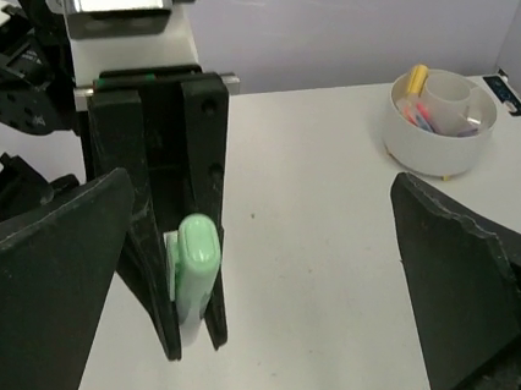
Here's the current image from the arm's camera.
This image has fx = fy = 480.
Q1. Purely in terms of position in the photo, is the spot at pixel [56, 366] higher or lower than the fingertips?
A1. Lower.

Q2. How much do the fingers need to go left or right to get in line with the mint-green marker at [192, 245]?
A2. Left 2.6cm.

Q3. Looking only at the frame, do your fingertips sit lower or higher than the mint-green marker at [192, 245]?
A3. Higher.

